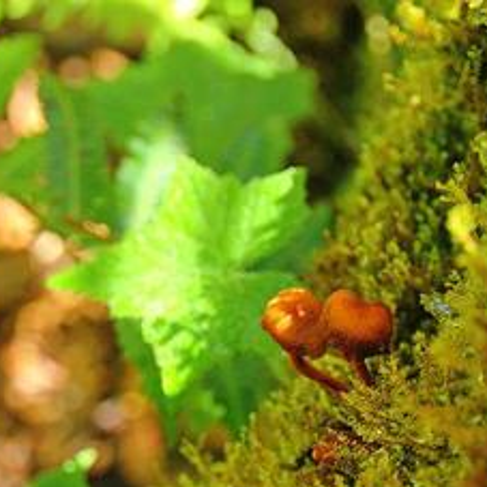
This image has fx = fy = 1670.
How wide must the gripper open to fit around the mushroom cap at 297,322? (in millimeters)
11 millimetres.

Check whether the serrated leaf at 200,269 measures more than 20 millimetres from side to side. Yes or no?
Yes.

